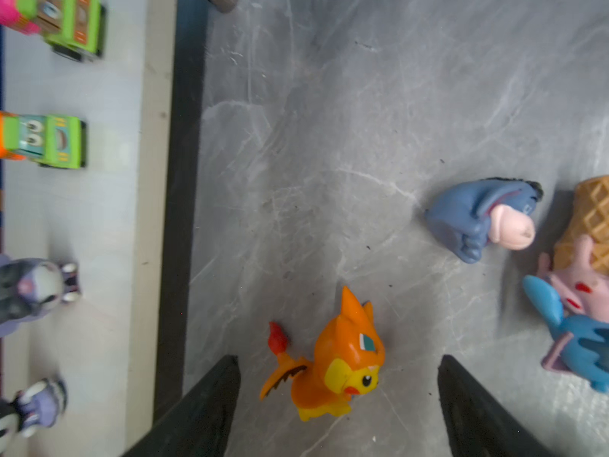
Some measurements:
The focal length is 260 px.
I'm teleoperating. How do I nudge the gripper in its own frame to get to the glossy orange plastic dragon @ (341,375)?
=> Right 0.1 cm, down 3.1 cm, forward 1.9 cm
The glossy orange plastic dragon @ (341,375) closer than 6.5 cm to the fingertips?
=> Yes
